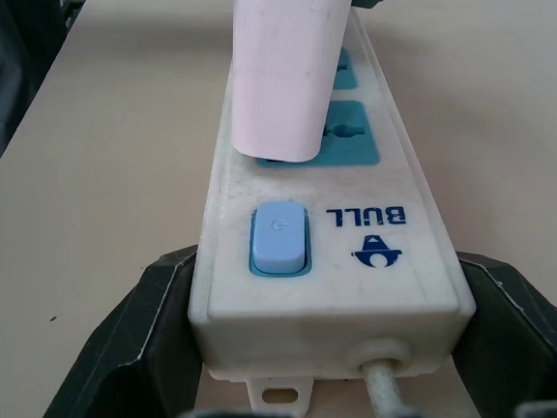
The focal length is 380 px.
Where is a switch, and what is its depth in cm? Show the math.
Pixel: (277, 238)
Edges: (250, 237), (307, 239)
Span in pixels = √((307 - 250)² + (239 - 237)²) = 57 px
True span ≈ 1.1 cm
Distance from the camera = focal length × true span / span in pixels = 380 × 1.1 / 57 = 7.3 cm
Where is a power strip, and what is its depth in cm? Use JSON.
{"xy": [326, 246], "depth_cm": 7.9}
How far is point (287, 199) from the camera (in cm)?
8.8
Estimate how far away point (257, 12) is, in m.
0.072
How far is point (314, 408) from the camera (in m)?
0.101
